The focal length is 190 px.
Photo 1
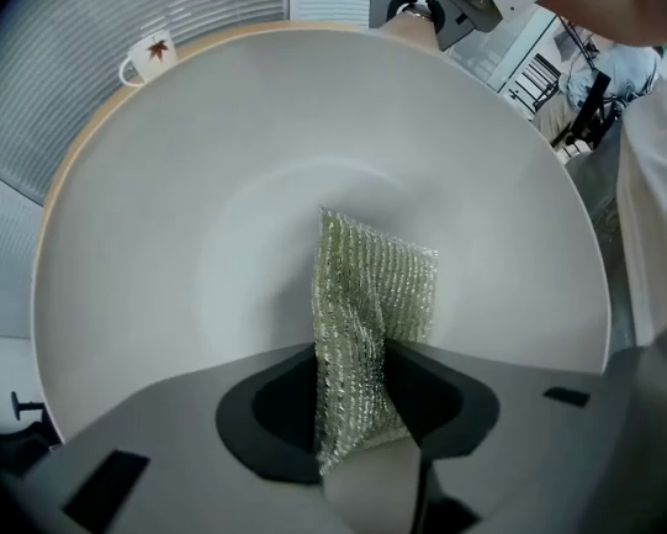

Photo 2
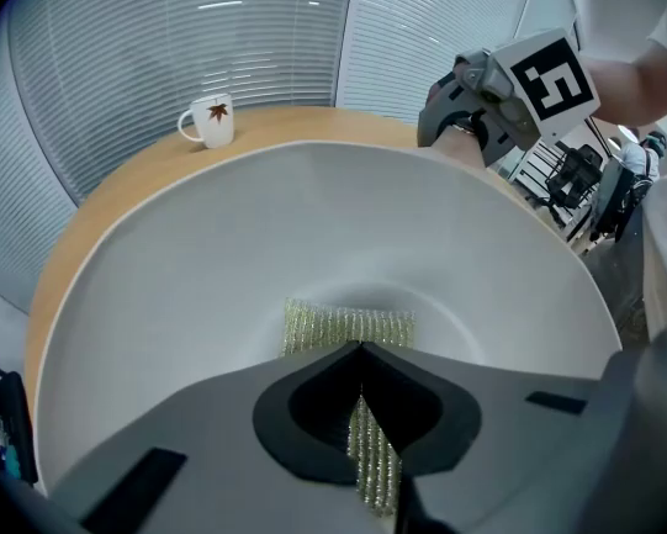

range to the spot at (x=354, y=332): 4.9 inches
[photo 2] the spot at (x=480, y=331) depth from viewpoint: 4.8 inches
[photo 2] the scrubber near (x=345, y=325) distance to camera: 5.0 inches
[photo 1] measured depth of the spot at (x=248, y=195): 5.1 inches
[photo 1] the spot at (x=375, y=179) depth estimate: 5.2 inches
